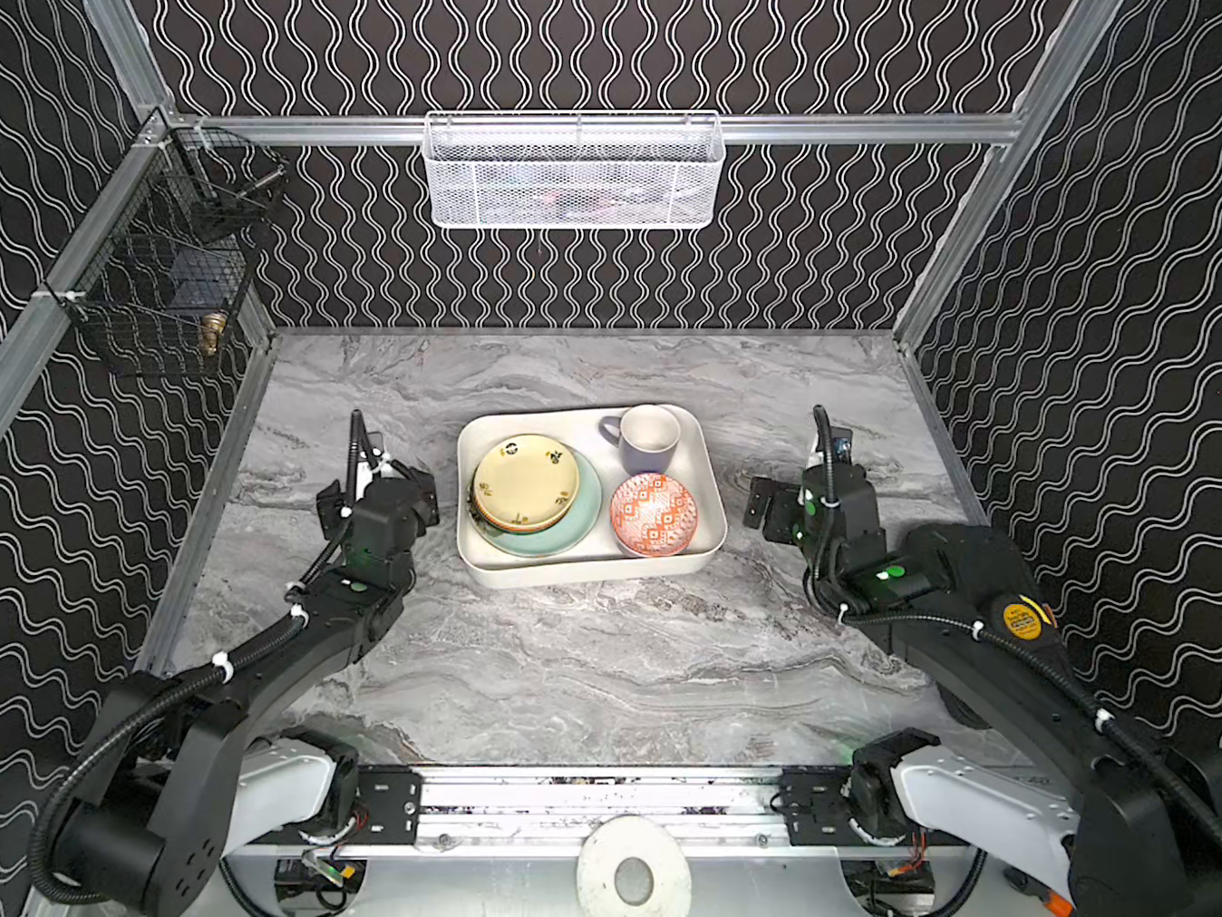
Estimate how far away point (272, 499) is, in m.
1.010
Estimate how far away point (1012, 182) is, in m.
0.990
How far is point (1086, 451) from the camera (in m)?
0.837
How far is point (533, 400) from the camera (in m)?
1.136
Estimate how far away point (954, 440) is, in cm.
114.3
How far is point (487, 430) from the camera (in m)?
1.014
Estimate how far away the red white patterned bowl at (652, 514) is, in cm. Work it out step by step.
Edge pixels: (622, 484), (683, 545)
Actual size ≈ 11.7 cm
Size in the image = √((683 - 622)² + (545 - 484)²) = 86 px
Focal length ≈ 680 px
Depth = focal length · actual size / size in the image = 680 · 11.7 / 86 = 92.5 cm
